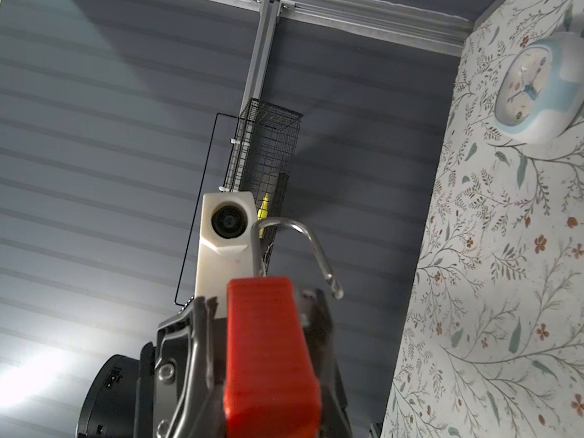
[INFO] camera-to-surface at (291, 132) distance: 68.9 cm.
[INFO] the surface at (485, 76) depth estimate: 53.5 cm.
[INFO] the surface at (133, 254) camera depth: 68.8 cm.
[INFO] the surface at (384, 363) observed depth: 70.8 cm.
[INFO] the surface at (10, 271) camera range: 68.3 cm.
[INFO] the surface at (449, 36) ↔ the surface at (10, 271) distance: 97.6 cm.
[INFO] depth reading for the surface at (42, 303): 68.7 cm.
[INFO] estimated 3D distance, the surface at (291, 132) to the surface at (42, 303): 60.2 cm.
